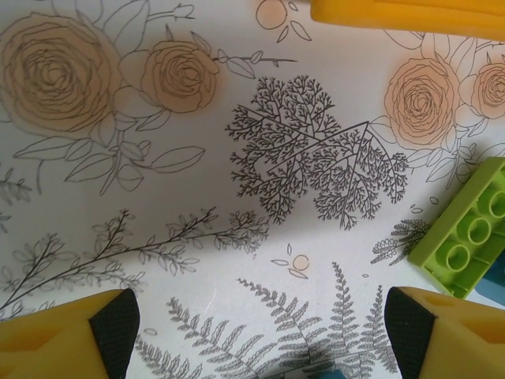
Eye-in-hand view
Question: Along the approach direction, how far is the blue lego @ (490,286) past the fingertips?
(1) 0.04 m
(2) 0.12 m
(3) 0.07 m
Answer: 1

Question: Are my finger tips less than 0.2 m off from the lime green brick?
(1) Yes
(2) No
Answer: 1

Question: The blue lego @ (490,286) sits on which side of the fingers, left or right?
(1) left
(2) right
Answer: 2

